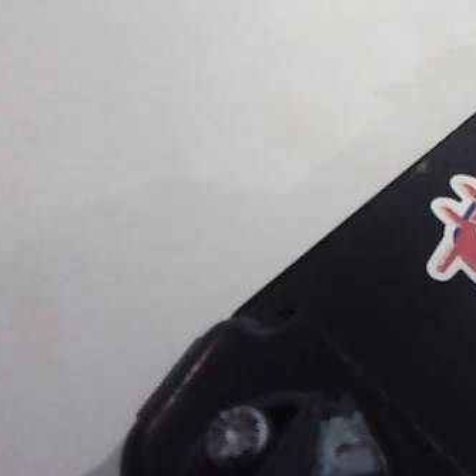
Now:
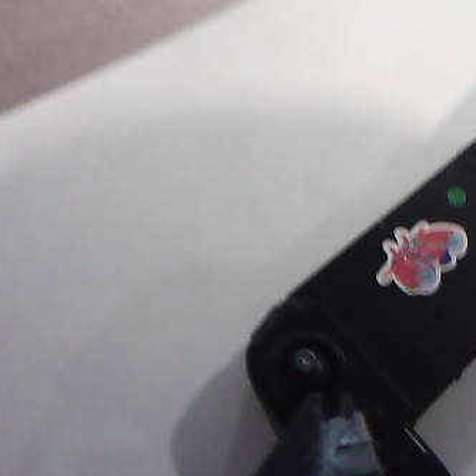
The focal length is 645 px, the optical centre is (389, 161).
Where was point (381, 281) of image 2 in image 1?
[437, 273]
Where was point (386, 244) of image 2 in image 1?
[439, 204]
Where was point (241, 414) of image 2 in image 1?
out of view
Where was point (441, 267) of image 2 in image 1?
out of view
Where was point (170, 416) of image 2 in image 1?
out of view
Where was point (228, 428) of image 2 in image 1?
out of view
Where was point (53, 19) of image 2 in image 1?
out of view
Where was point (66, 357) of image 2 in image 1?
out of view
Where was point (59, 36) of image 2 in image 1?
out of view
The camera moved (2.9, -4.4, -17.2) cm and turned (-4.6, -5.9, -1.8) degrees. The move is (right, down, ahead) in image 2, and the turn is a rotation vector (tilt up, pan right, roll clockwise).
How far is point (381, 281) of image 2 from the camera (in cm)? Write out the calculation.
Match in image 1: (437, 273)
Lens distortion: small
Corrected for the turn = (437, 273) rotated by (4.6, 5.9, 1.8) degrees = (501, 224)
Shift in x = 501 − 381 = 120 px
Pixels from centre = 501 − 389 = 112 px
Depth = (focal length × move right − pixels from centre × move ahead) / shift = (645 × 2.9 − 112 × (-17.2)) / 120 = (1870.5 − (-1926.4)) / 120 = 3796.9 / 120 = 31.6 cm
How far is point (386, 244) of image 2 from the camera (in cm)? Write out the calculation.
Match in image 1: (439, 204)
Lens distortion: small
Corrected for the turn = (439, 204) rotated by (4.6, 5.9, 1.8) degrees = (506, 155)
Shift in x = 506 − 386 = 120 px
Pixels from centre = 506 − 389 = 117 px
Depth = (focal length × move right − pixels from centre × move ahead) / shift = (645 × 2.9 − 117 × (-17.2)) / 120 = (1870.5 − (-2012.4)) / 120 = 3882.9 / 120 = 32.4 cm
